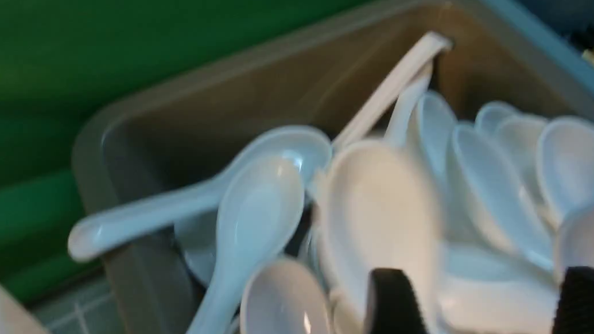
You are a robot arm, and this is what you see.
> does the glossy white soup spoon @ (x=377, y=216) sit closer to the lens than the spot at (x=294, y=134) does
Yes.
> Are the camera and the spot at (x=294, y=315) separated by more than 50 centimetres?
No.
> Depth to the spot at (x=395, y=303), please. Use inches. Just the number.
3.9
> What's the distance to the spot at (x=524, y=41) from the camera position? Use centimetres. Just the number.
24.3
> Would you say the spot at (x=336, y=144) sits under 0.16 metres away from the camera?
No.
